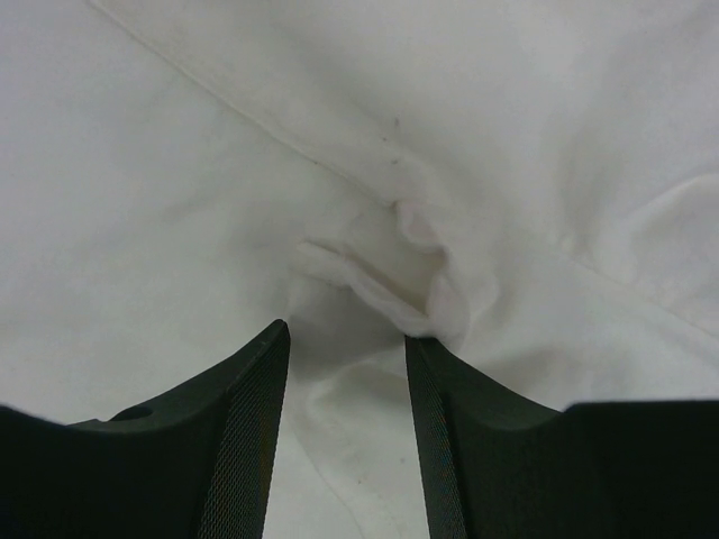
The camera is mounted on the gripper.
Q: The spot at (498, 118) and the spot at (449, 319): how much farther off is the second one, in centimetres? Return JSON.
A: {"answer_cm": 2.6}
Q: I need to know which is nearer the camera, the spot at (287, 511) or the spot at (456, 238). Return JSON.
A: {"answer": "spot at (456, 238)"}
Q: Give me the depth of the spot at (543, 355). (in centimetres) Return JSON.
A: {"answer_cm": 16.5}
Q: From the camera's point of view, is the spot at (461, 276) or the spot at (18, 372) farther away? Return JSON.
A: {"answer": "spot at (18, 372)"}
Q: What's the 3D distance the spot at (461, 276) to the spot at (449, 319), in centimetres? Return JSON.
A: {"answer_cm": 1.5}
